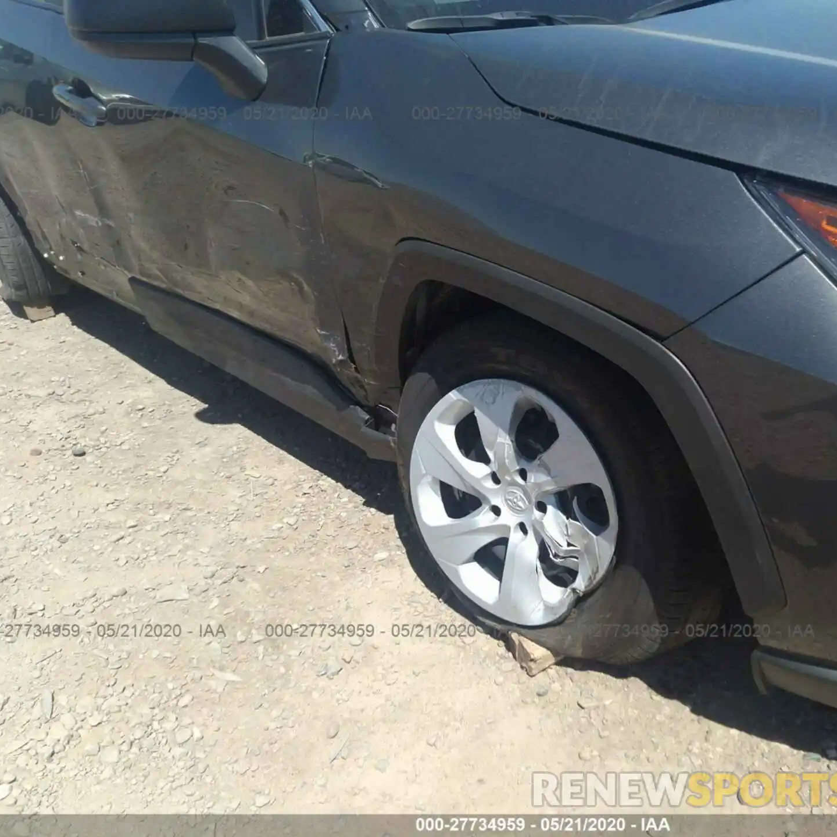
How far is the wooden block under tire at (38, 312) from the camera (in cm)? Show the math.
Opposite edges: (24, 315), (53, 307)
Physical size ≈ 14.6 cm
Size in the image = √((53 - 24)² + (315 - 307)²) = 30 px
Focal length ≈ 890 px
Depth = focal length × physical size / size in the image = 890 × 14.6 / 30 = 433.1 cm
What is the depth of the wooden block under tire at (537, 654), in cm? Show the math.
Opposite edges: (507, 635), (556, 664)
Physical size ≈ 14.2 cm
Size in the image = √((556 - 507)² + (664 - 635)²) = 57 px
Depth = focal length × physical size / size in the image = 890 × 14.2 / 57 = 221.7 cm
